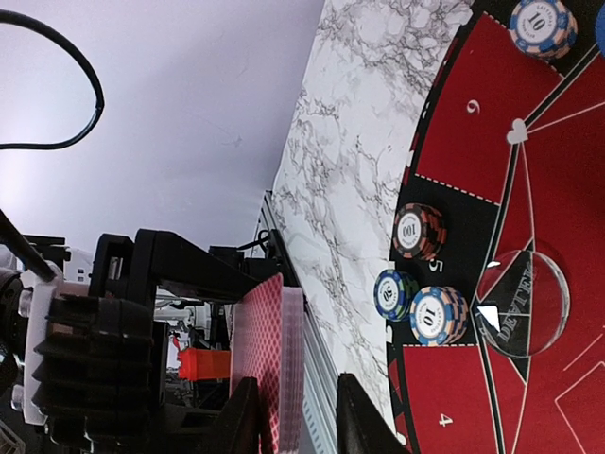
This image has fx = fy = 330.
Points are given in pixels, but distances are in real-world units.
How much is the distance from the spot at [352, 285] to the spot at [382, 321]?
My estimate is 0.063 metres.

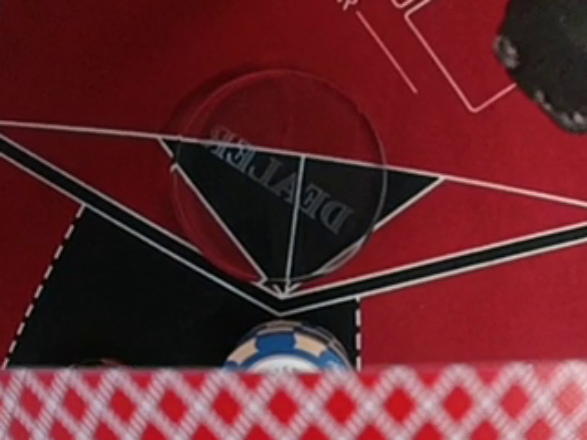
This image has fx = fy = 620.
How much is the distance from the spot at [463, 145] to the spot at [470, 159]?
My estimate is 0.005 metres.

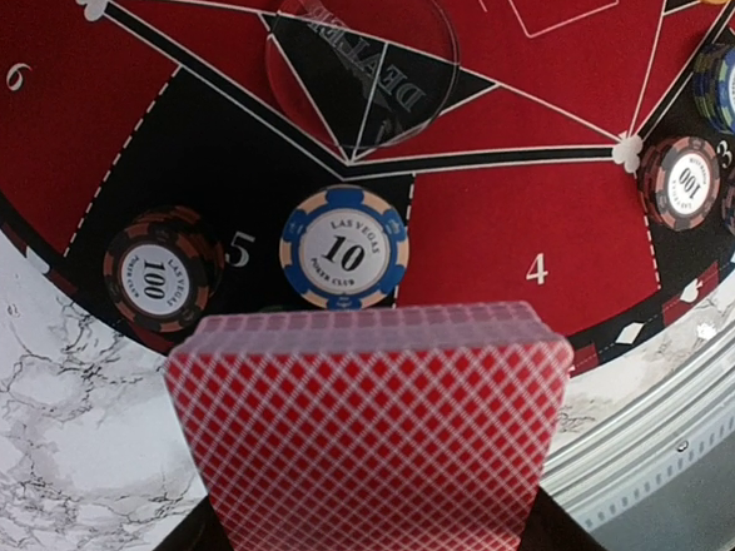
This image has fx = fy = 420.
How much is the distance from the spot at [188, 529] to the spot at [571, 268]?
My estimate is 0.160 metres.

